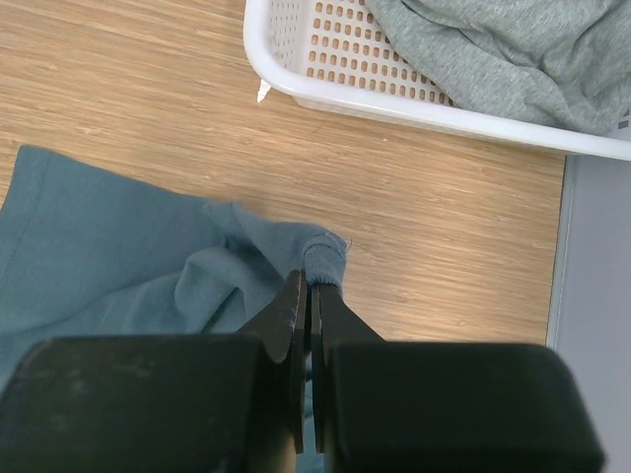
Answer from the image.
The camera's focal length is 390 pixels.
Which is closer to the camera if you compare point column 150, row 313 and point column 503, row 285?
point column 150, row 313
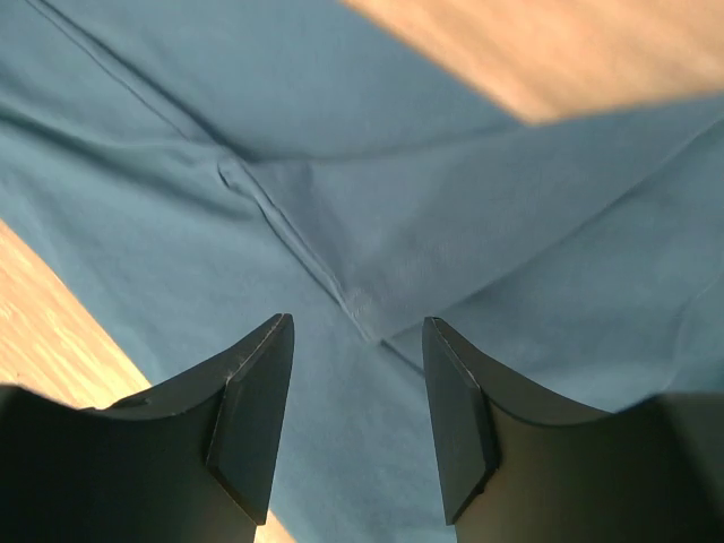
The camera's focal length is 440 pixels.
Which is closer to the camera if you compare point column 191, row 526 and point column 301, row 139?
point column 191, row 526
